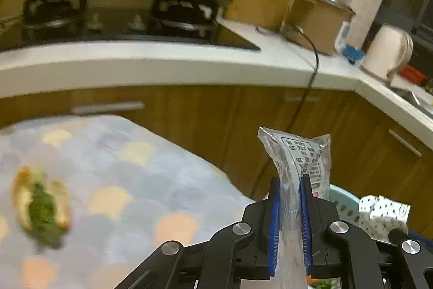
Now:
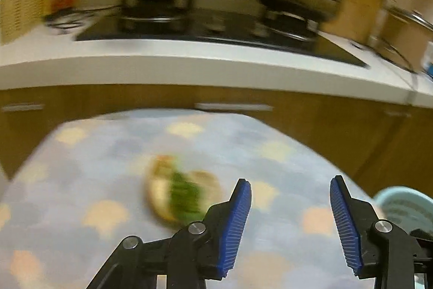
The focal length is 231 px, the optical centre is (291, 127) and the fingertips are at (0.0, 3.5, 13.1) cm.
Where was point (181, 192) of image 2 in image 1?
[38, 202]
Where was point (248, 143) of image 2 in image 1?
[113, 145]
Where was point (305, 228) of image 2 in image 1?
[157, 238]
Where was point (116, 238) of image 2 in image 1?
out of view
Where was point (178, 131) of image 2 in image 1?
[50, 140]
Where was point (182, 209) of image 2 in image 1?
[40, 220]
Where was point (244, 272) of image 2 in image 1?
[94, 286]
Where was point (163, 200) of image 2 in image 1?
[24, 212]
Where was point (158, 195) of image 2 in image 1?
[21, 207]
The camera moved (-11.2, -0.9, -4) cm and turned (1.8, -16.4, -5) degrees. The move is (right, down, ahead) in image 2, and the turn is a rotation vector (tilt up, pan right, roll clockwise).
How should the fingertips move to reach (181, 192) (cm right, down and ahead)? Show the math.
In image 1: (38, 202)
Lens distortion: too large to triangulate
Depth ≈ 21.7 cm
Right of the camera ≈ -11.6 cm
Down from the camera ≈ 6.8 cm
From the fingertips = (right, down, depth) - fingertips = (-11.6, 6.8, 21.7) - (0.0, 3.5, 13.1) = (-11.6, 3.3, 8.6) cm
Is that point where the fingertips would close? no
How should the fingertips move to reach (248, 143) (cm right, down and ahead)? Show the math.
In image 1: (113, 145)
Lens distortion: too large to triangulate
Depth ≈ 36.4 cm
Right of the camera = (x - centre x) × depth / focal length = (248 - 291) × 36.4 / 231 = -6.8 cm
Down from the camera = (y - centre y) × depth / focal length = (143 - 127) × 36.4 / 231 = 2.5 cm
From the fingertips = (right, down, depth) - fingertips = (-6.8, 2.5, 36.4) - (0.0, 3.5, 13.1) = (-6.8, -1.0, 23.3) cm
Is that point where the fingertips would close? no
